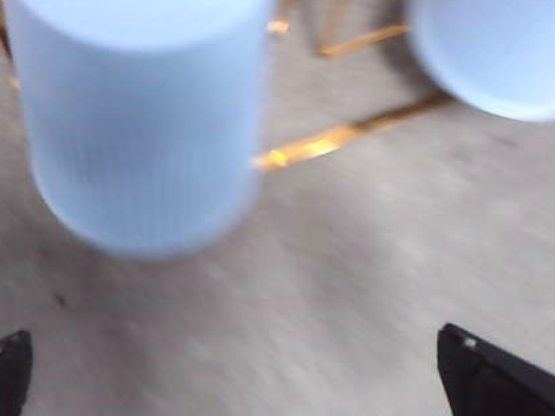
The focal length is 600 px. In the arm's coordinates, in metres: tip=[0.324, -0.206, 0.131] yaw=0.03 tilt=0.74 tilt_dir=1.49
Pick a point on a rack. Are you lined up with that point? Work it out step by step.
Rack: at (320, 145)
Where the gripper would land if lowered vertically: (207, 401)
Offset right in the picture ≈ 0.051 m
Offset up in the picture ≈ 0.116 m
Picture right, in the arm's axes = (cos(yaw), sin(yaw)) = (cos(0.03), sin(0.03)) = (1.000, 0.030)
Picture up, in the arm's axes = (-sin(yaw), cos(yaw)) = (-0.030, 1.000)
Move = offset right × picture right + offset up × picture up = 0.051 × (1.000, 0.030) + 0.116 × (-0.030, 1.000) = (0.048, 0.118) m
Goal = tip + move = (0.324, -0.206) + (0.048, 0.118) = (0.372, -0.088) m
Length of the move = √(0.048² + 0.118²) = 0.127 m
Lined up (within 0.02 m)? 0.127 ≥ 0.02, so no
